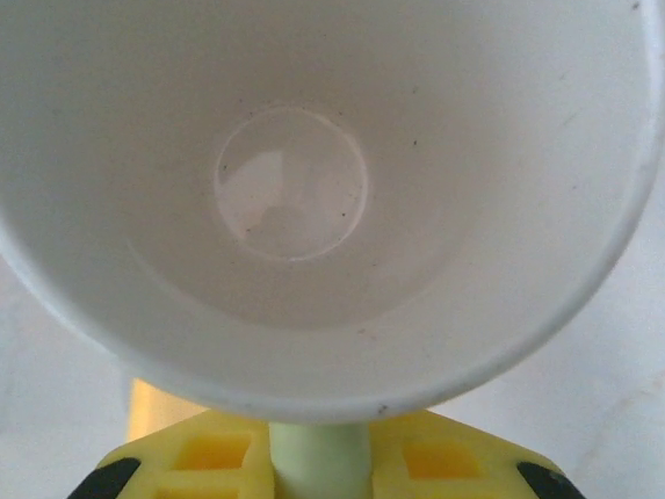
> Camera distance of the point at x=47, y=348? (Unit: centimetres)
51.1
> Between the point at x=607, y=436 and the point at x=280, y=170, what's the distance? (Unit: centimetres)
25.9
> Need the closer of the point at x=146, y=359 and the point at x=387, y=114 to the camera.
point at x=146, y=359
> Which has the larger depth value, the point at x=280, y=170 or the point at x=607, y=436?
point at x=607, y=436
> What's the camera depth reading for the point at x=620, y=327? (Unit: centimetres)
28.0
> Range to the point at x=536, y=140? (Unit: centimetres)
7.3
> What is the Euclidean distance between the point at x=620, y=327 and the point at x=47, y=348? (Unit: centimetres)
55.7
